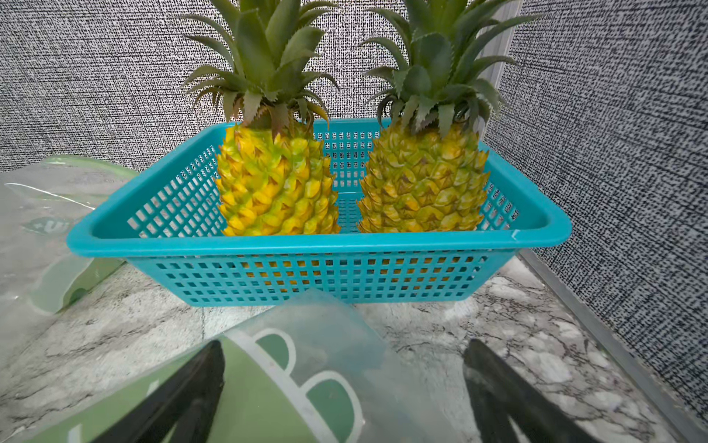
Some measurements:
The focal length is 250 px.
Which is nearer to the fingertips of the gripper, the pineapple at (424, 182) or the basket at (158, 225)? Reply in plain English.
Closest is the pineapple.

